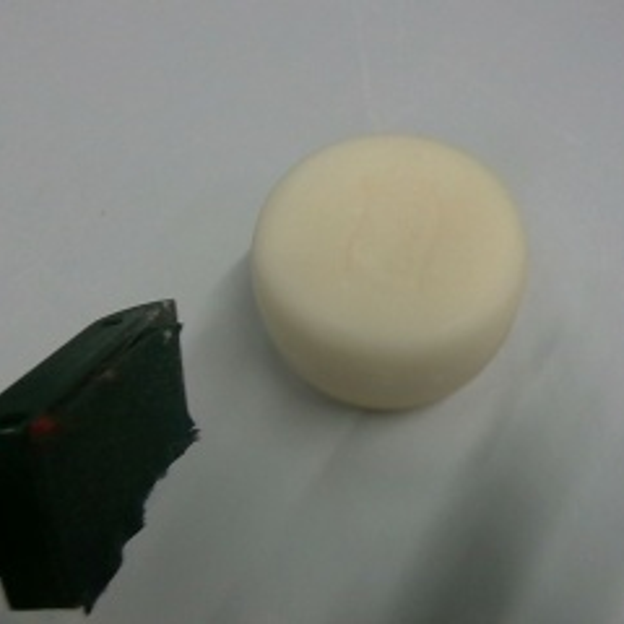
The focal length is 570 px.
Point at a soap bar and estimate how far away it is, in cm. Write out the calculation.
Location: (391, 266)
Opposite edges: (250, 273), (526, 273)
Apparent size = 526 - 250 = 276 px
Physical size ≈ 6.1 cm
Depth = focal length * physical size / apparent size = 570 * 6.1 / 276 = 12.6 cm
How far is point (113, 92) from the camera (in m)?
0.200
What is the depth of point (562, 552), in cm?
13.0
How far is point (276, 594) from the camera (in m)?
0.125
